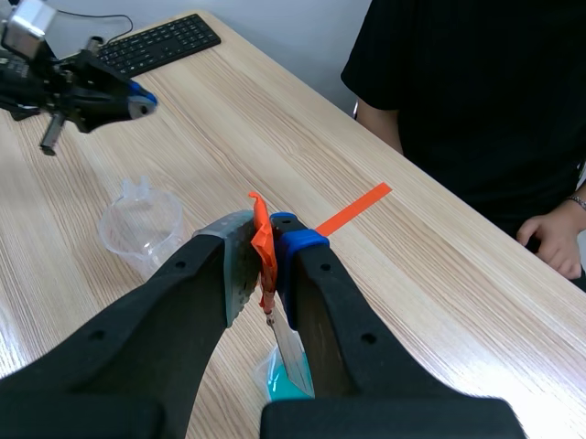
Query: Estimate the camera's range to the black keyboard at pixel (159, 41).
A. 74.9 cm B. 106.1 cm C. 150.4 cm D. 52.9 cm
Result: A.
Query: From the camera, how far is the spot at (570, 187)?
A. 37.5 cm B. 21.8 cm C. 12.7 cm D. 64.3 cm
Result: D.
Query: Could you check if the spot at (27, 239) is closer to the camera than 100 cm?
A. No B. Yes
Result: B.
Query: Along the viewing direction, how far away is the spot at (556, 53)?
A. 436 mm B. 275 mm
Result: A.
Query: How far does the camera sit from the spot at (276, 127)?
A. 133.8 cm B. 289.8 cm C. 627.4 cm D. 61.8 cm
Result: D.
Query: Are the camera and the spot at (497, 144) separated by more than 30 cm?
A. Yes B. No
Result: A.
